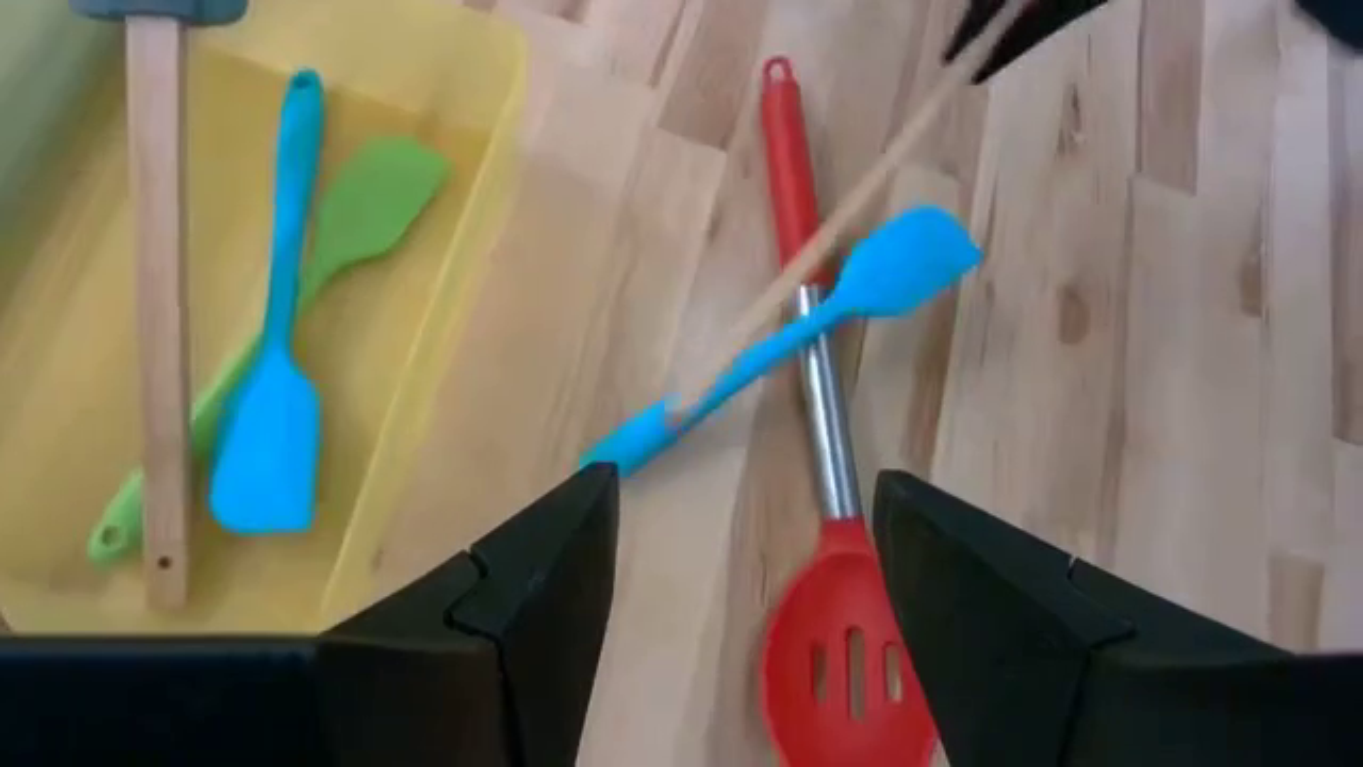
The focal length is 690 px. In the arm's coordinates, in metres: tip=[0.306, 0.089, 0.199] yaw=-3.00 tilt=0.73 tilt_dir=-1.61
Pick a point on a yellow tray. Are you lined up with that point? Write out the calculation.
Yellow tray: at (437, 339)
Going straight down, the gripper lands at: (641, 600)
Gap right in the image: about -0.093 m
Gap up in the image: about 0.107 m
Image right, in the arm's axes = (cos(yaw), sin(yaw)) = (cos(-3.00), sin(-3.00)) = (-0.990, -0.141)
Image up, in the arm's axes = (-sin(yaw), cos(yaw)) = (0.141, -0.990)
Move = gap right * image right + gap up * image up = -0.093 * (-0.990, -0.141) + 0.107 * (0.141, -0.990) = (0.107, -0.093) m
Goal = tip + move = (0.306, 0.089) + (0.107, -0.093) = (0.413, -0.004) m
Length of the move = sqrt(0.107^2 + (-0.093)^2) = 0.142 m
Lined up (within 0.02 m)? 0.142 >= 0.02, so no
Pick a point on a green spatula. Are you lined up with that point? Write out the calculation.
Green spatula: at (350, 224)
Going straight down, the gripper lands at: (641, 600)
Gap right in the image: about -0.134 m
Gap up in the image: about 0.156 m
Image right, in the arm's axes = (cos(yaw), sin(yaw)) = (cos(-3.00), sin(-3.00)) = (-0.990, -0.141)
Image up, in the arm's axes = (-sin(yaw), cos(yaw)) = (0.141, -0.990)
Move = gap right * image right + gap up * image up = -0.134 * (-0.990, -0.141) + 0.156 * (0.141, -0.990) = (0.155, -0.136) m
Goal = tip + move = (0.306, 0.089) + (0.155, -0.136) = (0.461, -0.047) m
Length of the move = sqrt(0.155^2 + (-0.136)^2) = 0.206 m
Lined up (within 0.02 m)? 0.206 >= 0.02, so no
